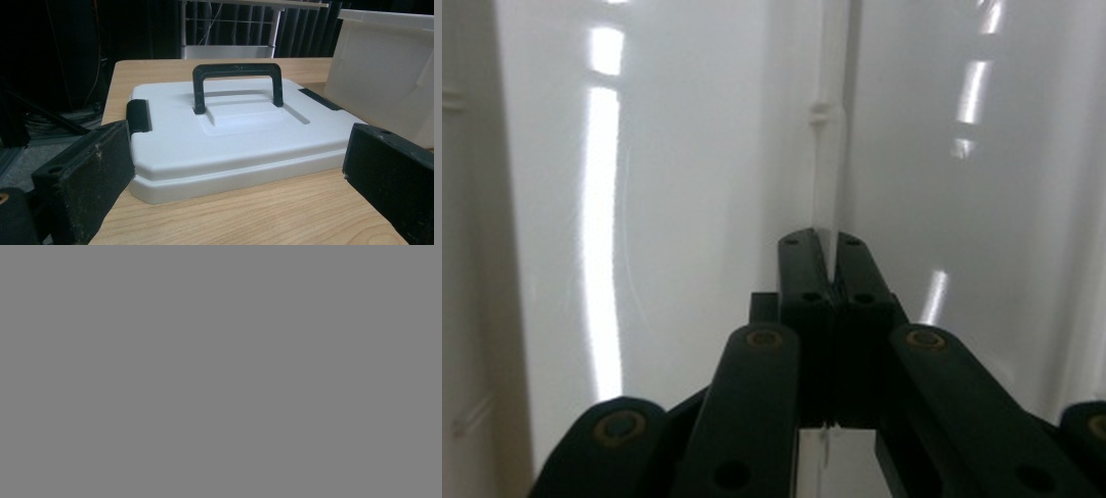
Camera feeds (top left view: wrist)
Quick one: depth of pixel [10, 119]? (Unit: cm) A rough figure will do.
115cm

Estimate depth: the bin at [384, 71]. (Unit: cm) A rough figure will do.
26cm

Depth check: which is nearer the camera, pixel [112, 185] or pixel [163, 37]?
pixel [112, 185]

Does pixel [397, 78] appear deeper in the image than pixel [33, 114]? Reply YES or NO.
NO

How far does pixel [43, 158] lie from the point of view of this shot? (Unit: cm) A rough figure will do.
116cm

Camera distance of pixel [199, 205]? (Unit: cm) A rough figure will do.
16cm

Please determine how far apart pixel [397, 78] and the bin at [384, 71] are. (Unit: cm) A rough figure will do.
2cm

